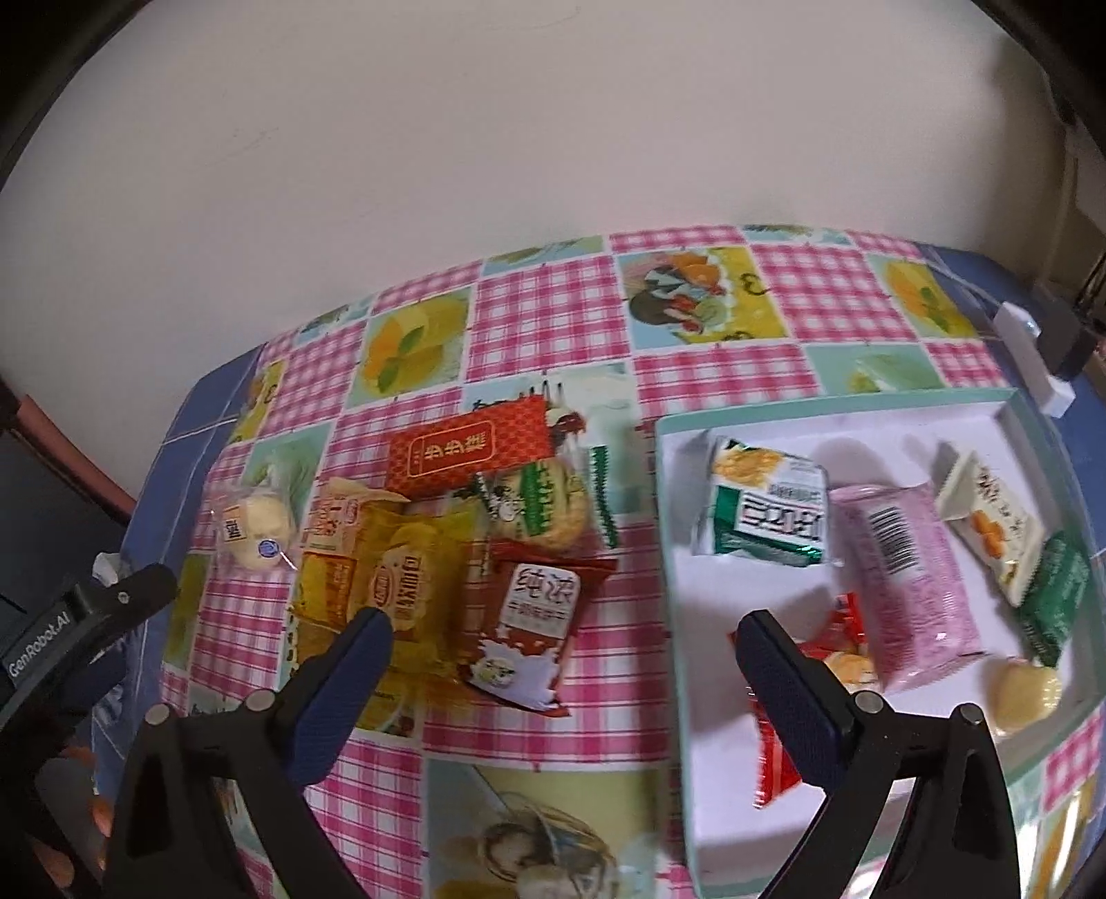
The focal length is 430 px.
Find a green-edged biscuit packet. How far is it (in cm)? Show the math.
Pixel: (547, 505)
Opposite edges: (486, 508), (606, 495)
Apparent size = √((606 - 486)² + (508 - 495)²) = 121 px
Real size ≈ 6.4 cm
Depth = focal length · real size / apparent size = 430 · 6.4 / 121 = 22.7 cm
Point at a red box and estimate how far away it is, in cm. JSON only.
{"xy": [471, 450], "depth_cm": 26.0}
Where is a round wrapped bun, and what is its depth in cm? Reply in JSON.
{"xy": [253, 530], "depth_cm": 24.1}
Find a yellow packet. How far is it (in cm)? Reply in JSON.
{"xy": [388, 581], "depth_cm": 18.5}
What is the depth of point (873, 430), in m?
0.209
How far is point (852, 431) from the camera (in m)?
0.211
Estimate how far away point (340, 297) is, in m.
0.413
